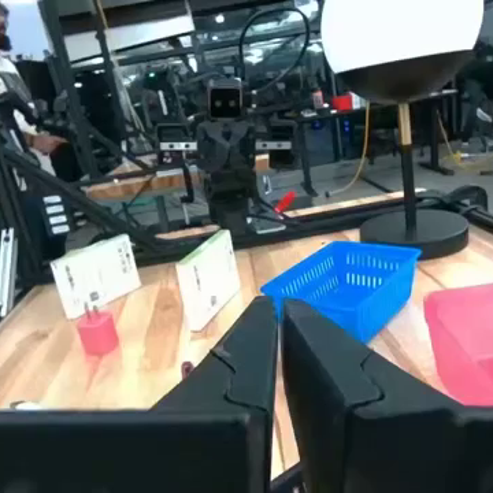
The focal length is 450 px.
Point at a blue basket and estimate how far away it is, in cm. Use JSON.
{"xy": [352, 278], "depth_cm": 54.2}
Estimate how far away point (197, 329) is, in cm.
52.4
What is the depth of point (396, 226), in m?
0.667
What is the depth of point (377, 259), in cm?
52.1
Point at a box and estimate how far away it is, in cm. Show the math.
Location: (97, 271)
Opposite edges: (57, 290), (135, 264)
Apparent span = sqrt((135 - 57)^2 + (290 - 264)^2) = 82 px
Physical span ≈ 11.6 cm
Depth = focal length * physical span / apparent span = 450 * 11.6 / 82 = 63.7 cm
